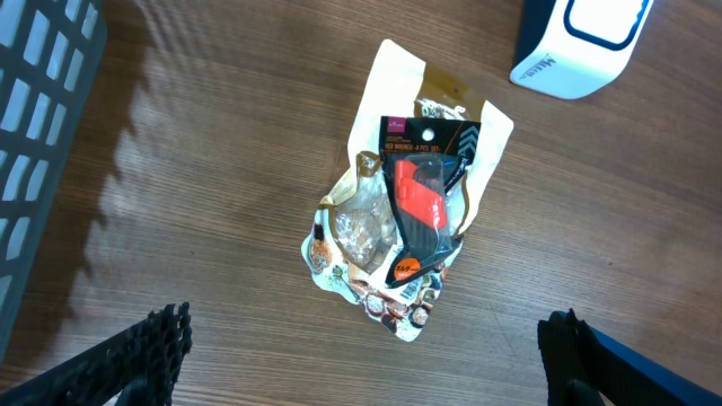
the scanner at (575,41) z distance from camera (cm) ... 30.7
the crinkled snack bag at (363,244) depth estimate (cm) ... 28.9
further back: point (295,238) or point (634,87) ... point (634,87)
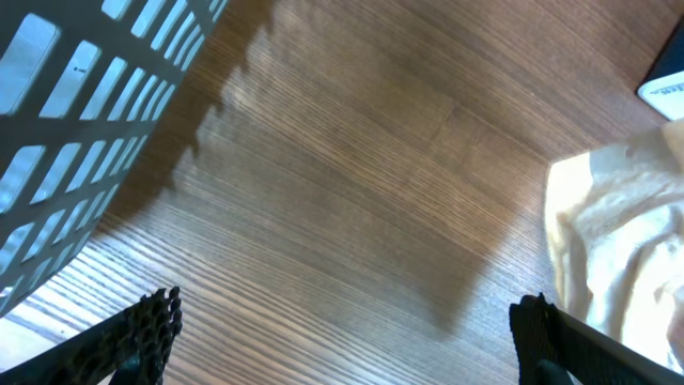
point (496,281) z distance from camera (cm) ... 33.3
the bag at (619,241) depth estimate (cm) ... 34.4
further back: point (95,347) or point (403,276) ... point (403,276)
